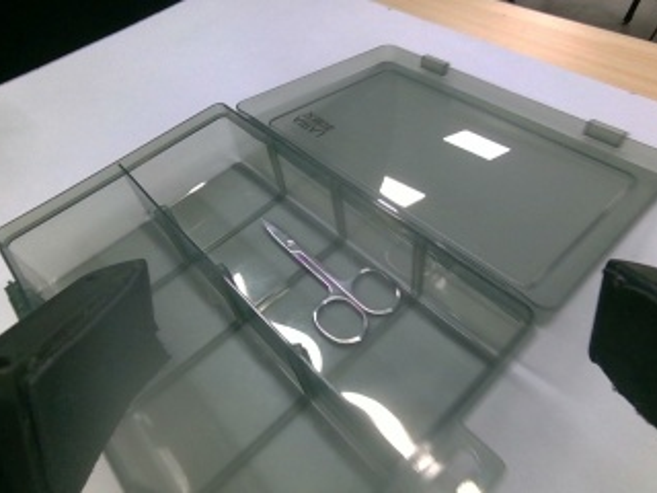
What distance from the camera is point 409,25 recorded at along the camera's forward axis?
1.157 ft

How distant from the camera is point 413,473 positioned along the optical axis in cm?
15.7

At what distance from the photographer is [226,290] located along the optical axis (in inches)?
7.47

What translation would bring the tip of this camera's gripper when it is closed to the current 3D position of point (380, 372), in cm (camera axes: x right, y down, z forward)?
(1.2, 4.3, 6.9)

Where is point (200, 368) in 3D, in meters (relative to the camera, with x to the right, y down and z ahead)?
(-0.056, 0.053, 0.193)

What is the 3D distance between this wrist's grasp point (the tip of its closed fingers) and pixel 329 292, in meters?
0.097

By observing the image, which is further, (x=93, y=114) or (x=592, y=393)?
(x=93, y=114)

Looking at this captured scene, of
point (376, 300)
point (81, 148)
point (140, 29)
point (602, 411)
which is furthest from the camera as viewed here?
point (140, 29)

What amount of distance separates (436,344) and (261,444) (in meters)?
0.080

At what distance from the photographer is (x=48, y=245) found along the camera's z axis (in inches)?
8.71

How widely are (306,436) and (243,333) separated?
0.179ft

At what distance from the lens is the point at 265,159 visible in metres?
0.271

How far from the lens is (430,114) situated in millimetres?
278

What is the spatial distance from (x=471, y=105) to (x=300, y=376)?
0.199 metres

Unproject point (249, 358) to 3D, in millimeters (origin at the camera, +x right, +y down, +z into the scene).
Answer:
(-34, 48, 192)

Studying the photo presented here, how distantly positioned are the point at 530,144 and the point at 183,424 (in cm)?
22.6

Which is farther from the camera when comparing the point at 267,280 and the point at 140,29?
the point at 140,29

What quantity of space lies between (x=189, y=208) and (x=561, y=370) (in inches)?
7.97

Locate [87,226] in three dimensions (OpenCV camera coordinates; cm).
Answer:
(-12.7, -1.0, 23.3)

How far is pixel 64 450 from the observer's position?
6.2cm

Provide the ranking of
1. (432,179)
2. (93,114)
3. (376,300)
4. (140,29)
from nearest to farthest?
(376,300)
(432,179)
(93,114)
(140,29)

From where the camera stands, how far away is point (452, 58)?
31.4cm

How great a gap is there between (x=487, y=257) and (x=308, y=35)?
0.252m

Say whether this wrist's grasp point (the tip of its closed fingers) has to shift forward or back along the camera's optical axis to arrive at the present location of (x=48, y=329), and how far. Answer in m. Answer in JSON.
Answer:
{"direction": "back", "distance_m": 0.048}

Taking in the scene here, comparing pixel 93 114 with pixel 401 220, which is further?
pixel 93 114

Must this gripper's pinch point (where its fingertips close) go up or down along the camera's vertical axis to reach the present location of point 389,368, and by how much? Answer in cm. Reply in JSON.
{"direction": "down", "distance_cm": 4.1}

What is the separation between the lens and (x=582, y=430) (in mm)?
159
